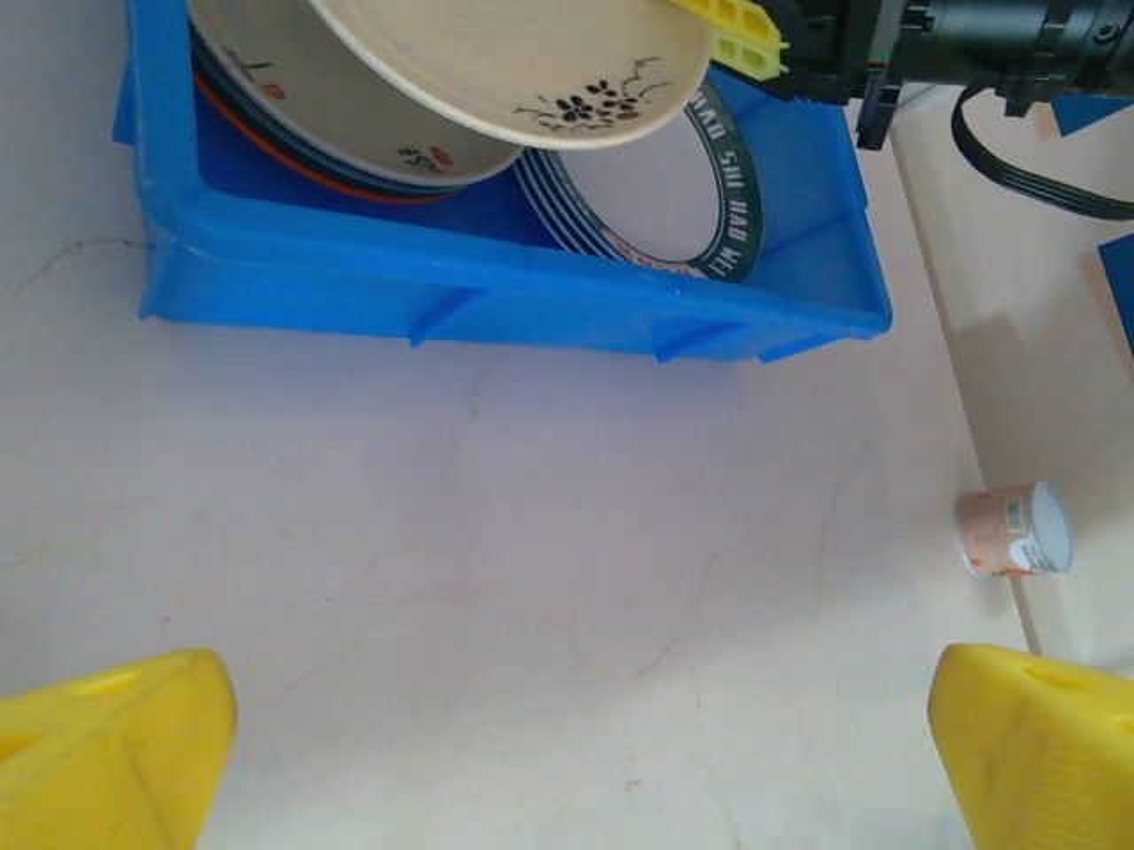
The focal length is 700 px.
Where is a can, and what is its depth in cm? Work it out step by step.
Pixel: (1014, 530)
Opposite edges: (958, 542), (1068, 524)
Span in the image = √((1068 - 958)² + (542 - 524)²) = 111 px
Actual span ≈ 8.9 cm
Distance = focal length × actual span / span in the image = 700 × 8.9 / 111 = 56.1 cm
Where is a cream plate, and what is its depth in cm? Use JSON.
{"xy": [560, 75], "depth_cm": 22.9}
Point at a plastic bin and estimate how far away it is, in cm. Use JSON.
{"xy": [254, 247], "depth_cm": 17.4}
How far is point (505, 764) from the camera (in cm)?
28.2
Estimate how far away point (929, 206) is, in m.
0.735
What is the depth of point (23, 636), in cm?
19.8
